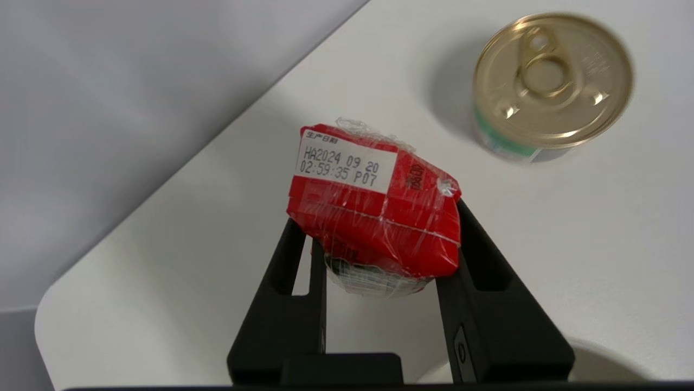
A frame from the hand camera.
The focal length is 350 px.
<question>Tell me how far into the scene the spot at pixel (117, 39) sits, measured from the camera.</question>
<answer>around 15.4 cm</answer>
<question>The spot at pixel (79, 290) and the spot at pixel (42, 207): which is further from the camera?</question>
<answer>the spot at pixel (79, 290)</answer>
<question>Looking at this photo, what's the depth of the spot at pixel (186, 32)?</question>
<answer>around 17.2 cm</answer>
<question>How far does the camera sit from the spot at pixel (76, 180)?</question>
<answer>around 20.1 cm</answer>
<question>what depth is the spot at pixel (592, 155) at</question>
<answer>around 18.2 cm</answer>
